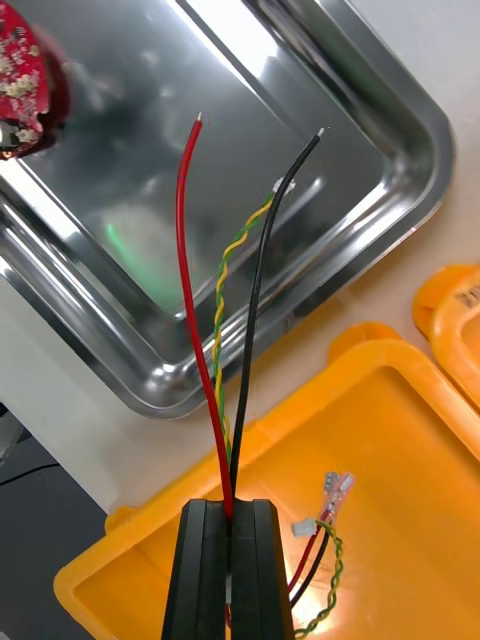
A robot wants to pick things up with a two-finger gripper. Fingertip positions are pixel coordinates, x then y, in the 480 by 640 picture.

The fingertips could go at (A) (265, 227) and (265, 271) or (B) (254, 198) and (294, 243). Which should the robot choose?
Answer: B

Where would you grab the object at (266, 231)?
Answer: [[247, 225], [293, 236]]

